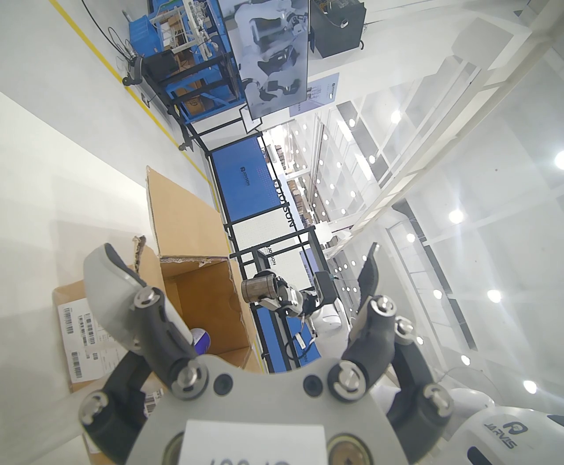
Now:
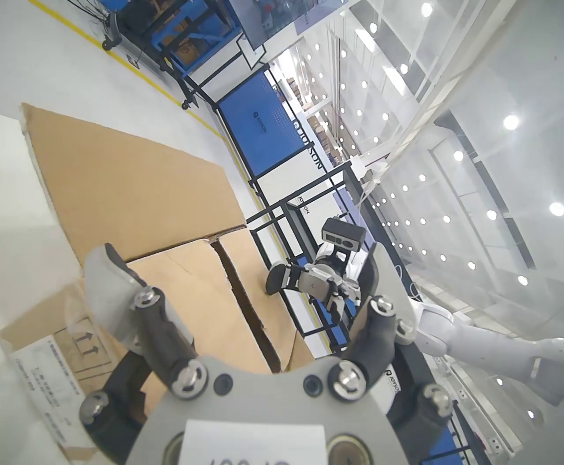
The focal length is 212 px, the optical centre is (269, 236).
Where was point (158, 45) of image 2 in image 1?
[171, 93]
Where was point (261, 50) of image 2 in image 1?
[258, 121]
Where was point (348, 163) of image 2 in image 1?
[313, 226]
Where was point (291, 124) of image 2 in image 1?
[272, 183]
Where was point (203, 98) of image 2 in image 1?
[199, 144]
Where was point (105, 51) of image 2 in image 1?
[123, 86]
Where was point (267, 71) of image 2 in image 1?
[259, 137]
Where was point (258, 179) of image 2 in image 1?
[233, 225]
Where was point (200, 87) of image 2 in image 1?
[199, 135]
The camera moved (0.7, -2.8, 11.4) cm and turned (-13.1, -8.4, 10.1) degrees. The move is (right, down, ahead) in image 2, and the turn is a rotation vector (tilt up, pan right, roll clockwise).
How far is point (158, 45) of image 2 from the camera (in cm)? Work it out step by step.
In image 1: (171, 93)
Lens distortion: too large to triangulate
Estimated depth ≈ 226.2 cm
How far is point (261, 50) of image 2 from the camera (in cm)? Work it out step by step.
In image 1: (258, 121)
Lens distortion: too large to triangulate
Estimated depth ≈ 270.4 cm
